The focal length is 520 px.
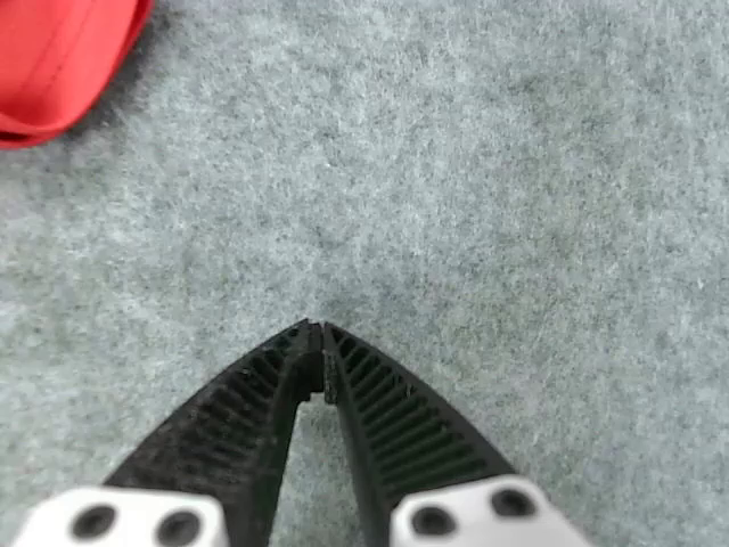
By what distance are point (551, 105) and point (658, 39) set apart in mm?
42

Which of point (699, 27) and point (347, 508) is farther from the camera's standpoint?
point (699, 27)

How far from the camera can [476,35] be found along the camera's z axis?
0.146 meters

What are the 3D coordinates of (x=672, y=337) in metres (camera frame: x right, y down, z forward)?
(0.093, 0.021, 0.154)

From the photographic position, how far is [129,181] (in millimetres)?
130

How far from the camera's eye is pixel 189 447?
8.7 centimetres

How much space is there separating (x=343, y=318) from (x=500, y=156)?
6.3cm

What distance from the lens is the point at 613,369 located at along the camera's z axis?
0.150m

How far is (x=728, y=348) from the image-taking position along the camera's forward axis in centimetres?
15.7

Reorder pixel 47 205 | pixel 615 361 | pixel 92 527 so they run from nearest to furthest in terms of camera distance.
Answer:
pixel 92 527
pixel 47 205
pixel 615 361

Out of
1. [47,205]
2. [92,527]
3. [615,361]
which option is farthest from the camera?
[615,361]

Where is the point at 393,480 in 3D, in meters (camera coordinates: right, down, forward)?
(0.006, 0.035, 0.084)

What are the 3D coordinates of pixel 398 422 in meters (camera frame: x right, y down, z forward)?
(0.007, 0.029, 0.096)

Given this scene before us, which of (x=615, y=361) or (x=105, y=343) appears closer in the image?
(x=105, y=343)

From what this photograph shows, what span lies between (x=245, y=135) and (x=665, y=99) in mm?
124

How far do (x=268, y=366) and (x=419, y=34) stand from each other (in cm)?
9.8

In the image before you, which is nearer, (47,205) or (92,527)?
(92,527)

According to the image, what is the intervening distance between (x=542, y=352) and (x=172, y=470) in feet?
0.341

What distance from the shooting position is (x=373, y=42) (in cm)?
14.0

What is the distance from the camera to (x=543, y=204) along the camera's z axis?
5.83 inches

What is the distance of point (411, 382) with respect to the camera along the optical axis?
10.4 centimetres

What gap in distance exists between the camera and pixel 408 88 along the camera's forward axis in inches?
5.58

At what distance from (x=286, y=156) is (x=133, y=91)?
1.61 inches
